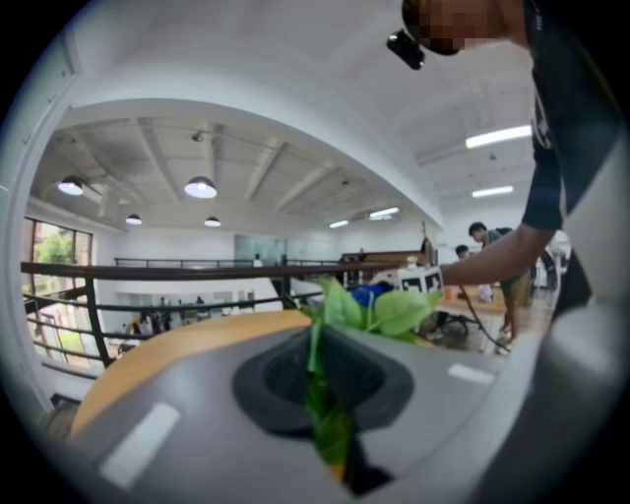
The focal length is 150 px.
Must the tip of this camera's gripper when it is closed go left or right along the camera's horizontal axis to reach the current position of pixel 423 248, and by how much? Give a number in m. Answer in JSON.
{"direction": "right", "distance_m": 1.888}

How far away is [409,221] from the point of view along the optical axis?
540.8cm

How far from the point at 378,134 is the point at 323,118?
124.0 centimetres

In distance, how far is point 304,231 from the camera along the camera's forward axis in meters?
7.394

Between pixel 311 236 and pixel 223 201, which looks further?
pixel 311 236

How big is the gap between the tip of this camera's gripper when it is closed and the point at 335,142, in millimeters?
1667

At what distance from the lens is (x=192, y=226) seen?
4.761 m

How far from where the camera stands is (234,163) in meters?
3.490

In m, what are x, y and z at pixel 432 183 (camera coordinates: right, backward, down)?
(3.716, -3.781, -2.195)

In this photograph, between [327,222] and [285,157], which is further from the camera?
[327,222]

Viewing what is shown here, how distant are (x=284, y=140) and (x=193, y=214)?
19.008 ft

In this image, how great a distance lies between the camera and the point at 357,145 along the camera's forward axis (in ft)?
4.975

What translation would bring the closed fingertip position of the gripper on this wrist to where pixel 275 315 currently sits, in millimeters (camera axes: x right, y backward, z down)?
(-235, -655, 297)

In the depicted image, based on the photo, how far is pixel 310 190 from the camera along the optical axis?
500.0 cm

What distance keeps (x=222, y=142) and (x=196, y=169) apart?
4.801 ft

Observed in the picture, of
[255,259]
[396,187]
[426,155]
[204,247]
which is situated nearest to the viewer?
[396,187]

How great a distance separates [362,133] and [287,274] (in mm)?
2016

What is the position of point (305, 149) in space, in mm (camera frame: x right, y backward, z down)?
(-107, -1309, -1032)

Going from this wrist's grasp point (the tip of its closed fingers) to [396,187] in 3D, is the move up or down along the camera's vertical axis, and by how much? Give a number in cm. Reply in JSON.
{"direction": "up", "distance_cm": 104.6}

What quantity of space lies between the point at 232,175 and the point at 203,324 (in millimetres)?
4937

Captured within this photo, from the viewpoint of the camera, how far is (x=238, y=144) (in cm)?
276.3

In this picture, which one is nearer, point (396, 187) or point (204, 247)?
point (396, 187)

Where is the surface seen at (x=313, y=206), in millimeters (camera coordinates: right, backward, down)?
(-123, -6307, -2006)

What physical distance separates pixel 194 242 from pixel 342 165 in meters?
6.024

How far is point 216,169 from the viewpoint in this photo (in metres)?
3.584

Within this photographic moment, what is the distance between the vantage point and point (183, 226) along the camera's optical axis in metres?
4.550

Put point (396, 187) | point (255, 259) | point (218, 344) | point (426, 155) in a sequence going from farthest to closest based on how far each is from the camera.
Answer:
point (255, 259), point (426, 155), point (396, 187), point (218, 344)
